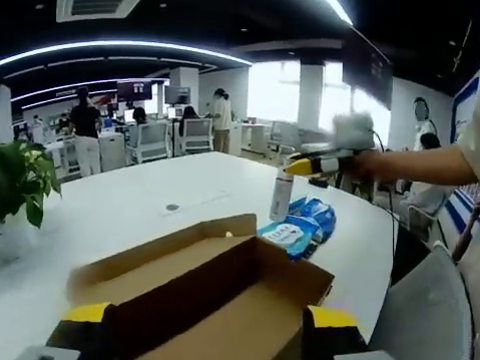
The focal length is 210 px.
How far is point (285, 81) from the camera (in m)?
4.117
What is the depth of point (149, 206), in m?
0.648
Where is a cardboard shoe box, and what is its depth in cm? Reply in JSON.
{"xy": [210, 299], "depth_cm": 31.6}
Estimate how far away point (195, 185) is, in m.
0.817
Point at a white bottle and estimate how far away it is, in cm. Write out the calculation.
Position in the image: (284, 184)
Edges: (277, 222), (286, 172)
Span in pixels = √((286 - 277)² + (222 - 172)²) = 51 px
Real span ≈ 9.4 cm
Depth = focal length · real span / span in pixels = 210 · 9.4 / 51 = 38.7 cm
